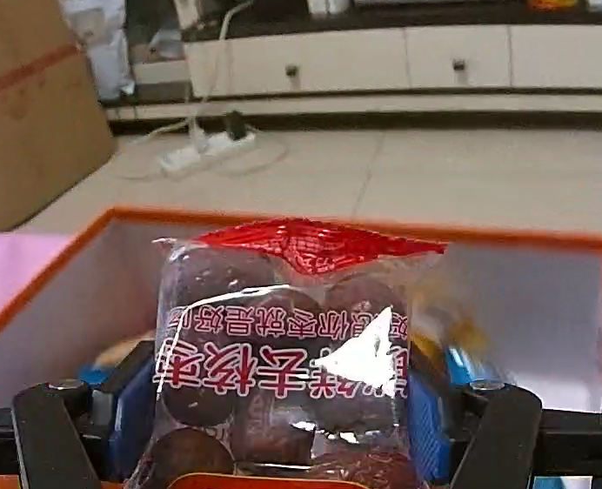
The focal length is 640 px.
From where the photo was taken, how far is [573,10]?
1282 millimetres

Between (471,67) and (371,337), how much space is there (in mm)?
1394

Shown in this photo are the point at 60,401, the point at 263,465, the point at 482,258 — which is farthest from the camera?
the point at 482,258

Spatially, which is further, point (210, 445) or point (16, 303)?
point (16, 303)

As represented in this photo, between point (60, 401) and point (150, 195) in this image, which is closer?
point (60, 401)

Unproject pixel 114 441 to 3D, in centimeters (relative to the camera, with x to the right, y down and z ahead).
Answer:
(-2.8, 3.0, 9.1)

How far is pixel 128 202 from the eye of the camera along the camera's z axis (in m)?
1.474

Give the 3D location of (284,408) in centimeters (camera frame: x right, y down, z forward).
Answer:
(-0.3, 3.0, 11.8)

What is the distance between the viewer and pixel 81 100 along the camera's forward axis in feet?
5.236

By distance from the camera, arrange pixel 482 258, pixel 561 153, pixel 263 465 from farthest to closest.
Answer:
pixel 561 153 > pixel 482 258 > pixel 263 465

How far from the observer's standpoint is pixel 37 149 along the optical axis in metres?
1.508

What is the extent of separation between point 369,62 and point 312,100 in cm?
17.5

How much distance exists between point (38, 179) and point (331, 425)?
61.57 inches

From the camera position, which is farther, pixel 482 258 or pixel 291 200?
pixel 291 200

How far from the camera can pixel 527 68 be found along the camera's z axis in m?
1.361

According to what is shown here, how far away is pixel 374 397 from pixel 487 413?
3.2 centimetres

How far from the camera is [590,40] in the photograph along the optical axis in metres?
1.276

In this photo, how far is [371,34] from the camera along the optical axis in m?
1.428

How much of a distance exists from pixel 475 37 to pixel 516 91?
6.22 inches

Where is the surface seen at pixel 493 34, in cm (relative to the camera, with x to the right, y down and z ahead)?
(43.0, -45.9, 134.3)

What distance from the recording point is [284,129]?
1.645m

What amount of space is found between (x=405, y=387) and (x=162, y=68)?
1760 millimetres

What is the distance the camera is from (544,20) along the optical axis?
129.5 cm
